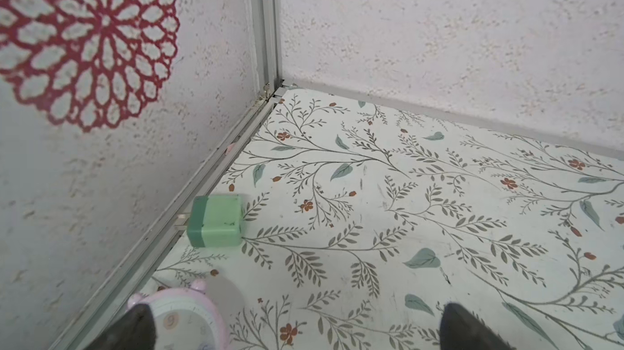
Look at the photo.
In the direction the fingers point, how far is the pink alarm clock at (185, 347) ahead of the jaws (inches)? Answer: ~2.4 inches
Tell me how far the end effector's fingertips are from the small green block at (215, 222). Give it in inches. Answer: ~7.4 inches
left/right distance from the fingertips to the pink alarm clock at (185, 347)
Give it in inches. Answer: 3.0 inches left
